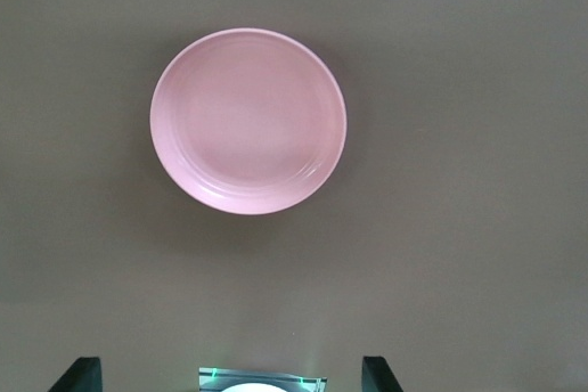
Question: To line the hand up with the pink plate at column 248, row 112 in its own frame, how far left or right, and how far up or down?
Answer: left 0.3 cm, then up 12.7 cm

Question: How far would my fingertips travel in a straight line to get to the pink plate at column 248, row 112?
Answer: 33.8 cm

